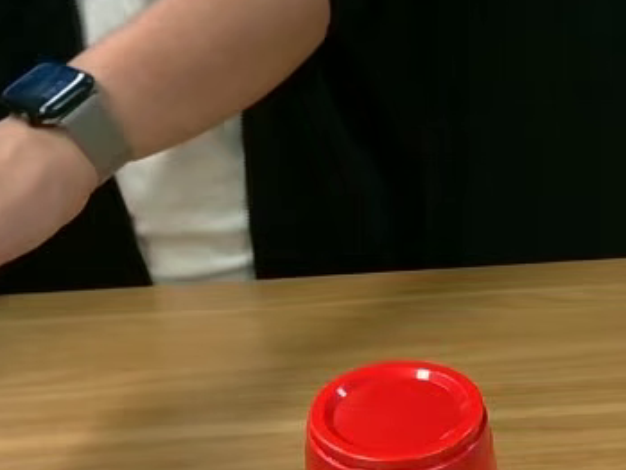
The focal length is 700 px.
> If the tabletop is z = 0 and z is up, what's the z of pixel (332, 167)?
8.8 centimeters
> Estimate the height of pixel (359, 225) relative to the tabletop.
2.8 centimeters
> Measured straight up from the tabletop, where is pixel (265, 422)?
0.0 centimeters
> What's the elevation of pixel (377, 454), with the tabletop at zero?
11.4 centimeters
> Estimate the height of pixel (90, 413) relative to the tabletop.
0.0 centimeters
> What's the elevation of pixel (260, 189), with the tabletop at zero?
7.5 centimeters
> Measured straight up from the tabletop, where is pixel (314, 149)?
10.7 centimeters
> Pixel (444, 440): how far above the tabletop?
11.4 centimeters
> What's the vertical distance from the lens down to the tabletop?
25.2 centimeters
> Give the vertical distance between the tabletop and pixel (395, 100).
14.2 centimeters
